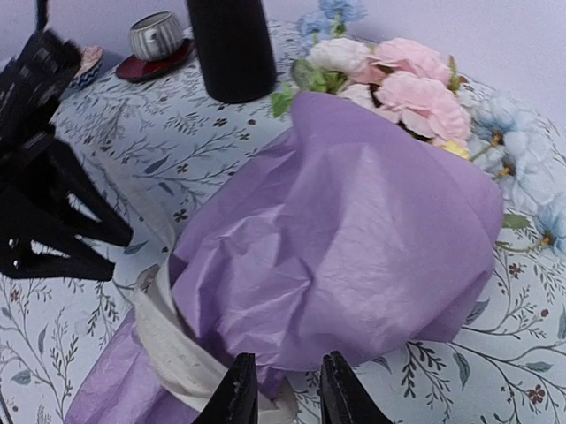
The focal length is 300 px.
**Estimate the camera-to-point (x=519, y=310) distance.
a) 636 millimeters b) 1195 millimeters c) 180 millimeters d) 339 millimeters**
c

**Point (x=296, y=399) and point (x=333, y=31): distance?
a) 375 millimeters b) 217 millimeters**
a

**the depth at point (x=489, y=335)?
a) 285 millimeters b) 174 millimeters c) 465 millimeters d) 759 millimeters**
b

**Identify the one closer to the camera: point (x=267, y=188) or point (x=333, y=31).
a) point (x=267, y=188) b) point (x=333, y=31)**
a

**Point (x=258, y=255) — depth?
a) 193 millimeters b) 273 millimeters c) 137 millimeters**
c

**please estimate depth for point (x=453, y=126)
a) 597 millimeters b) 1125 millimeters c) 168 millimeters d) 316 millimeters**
c

